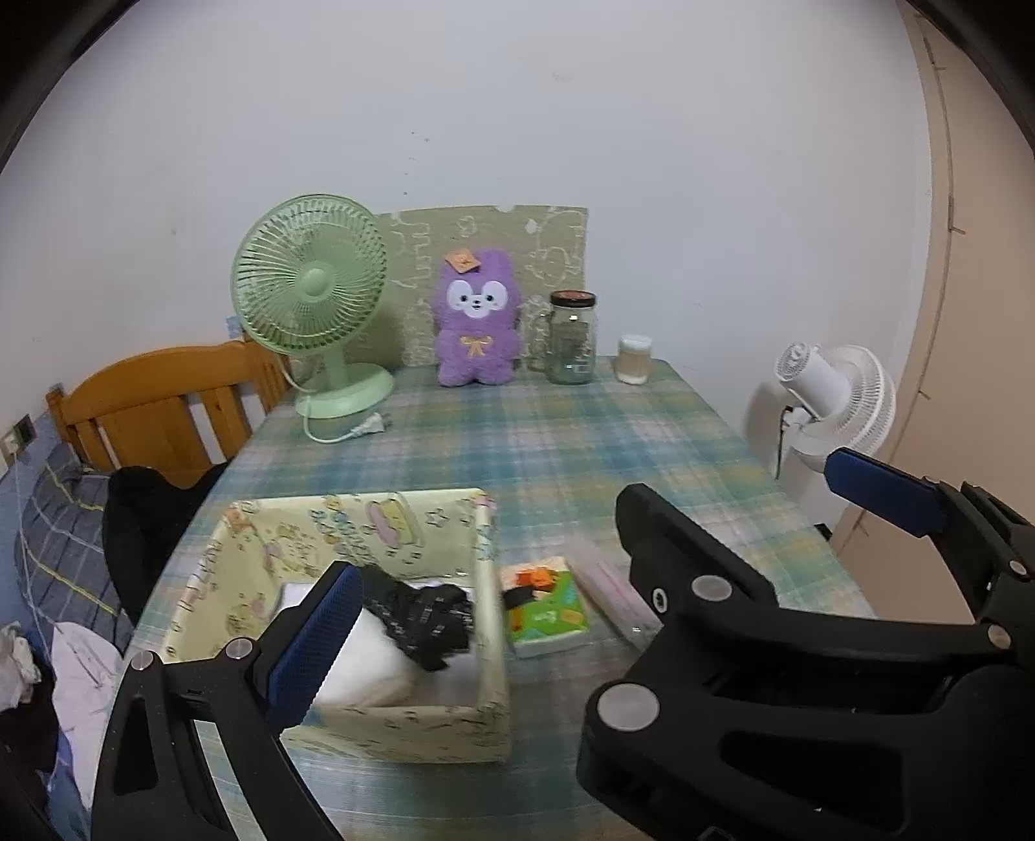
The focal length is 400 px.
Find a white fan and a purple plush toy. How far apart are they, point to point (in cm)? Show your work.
White fan: at (846, 393), depth ≈ 58.3 cm
Purple plush toy: at (476, 305), depth ≈ 56.6 cm
Gap in the image plane ≈ 71.2 cm
Depth gap = 58.3 - 56.6 = 1.7 cm
Total distance = √(gap in the image plane² + depth gap²) = √(71.2² + 1.7²) = 71.2 cm
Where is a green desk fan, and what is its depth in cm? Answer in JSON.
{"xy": [310, 267], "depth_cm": 39.1}
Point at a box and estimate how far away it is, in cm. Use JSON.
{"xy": [264, 544], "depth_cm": 25.5}
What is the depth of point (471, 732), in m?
0.14
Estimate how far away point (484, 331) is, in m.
0.57
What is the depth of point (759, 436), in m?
0.87
